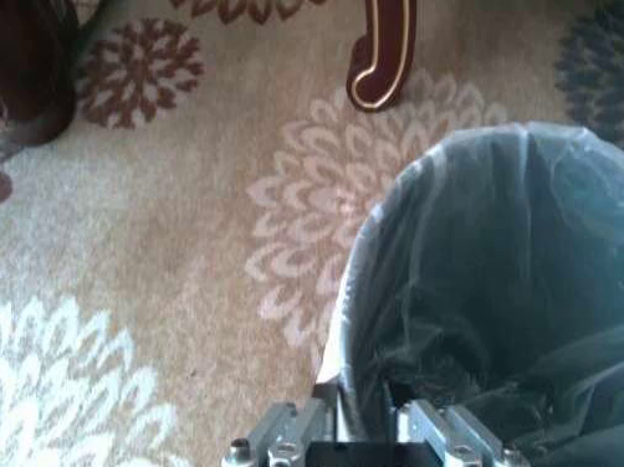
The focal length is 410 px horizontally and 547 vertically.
- For pixel x=438, y=83 and pixel x=540, y=286, how much farther from the camera is the first (centimeters)? A rough figure will do.
- 42 centimeters
- How far away does the trash bin at x=535, y=283 sit from the point where this was shot (centimeters)? A rough figure will do.
- 25 centimeters
- Along the viewing direction, how far away is pixel x=153, y=401 (centimeters)? A rough figure will do.
- 48 centimeters
- From where this photo was taken, how far away is pixel x=49, y=68 (centimeters)? A rough figure will do.
- 64 centimeters
- how far away is pixel x=153, y=401 from the trash bin at x=535, y=283
Report lengths in centimeters. A rough figure will do.
- 42 centimeters
